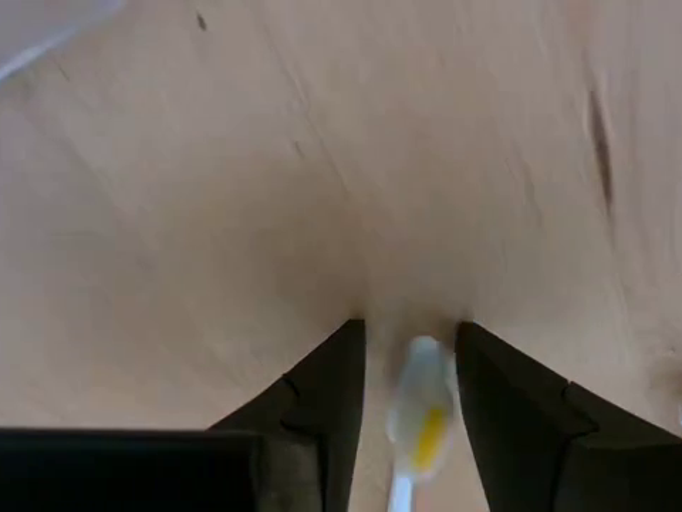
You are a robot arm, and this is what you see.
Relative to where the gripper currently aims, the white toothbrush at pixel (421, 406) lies 0.4 centimetres to the right and 1.9 centimetres down.
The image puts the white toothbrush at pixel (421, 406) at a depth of 11.6 centimetres.
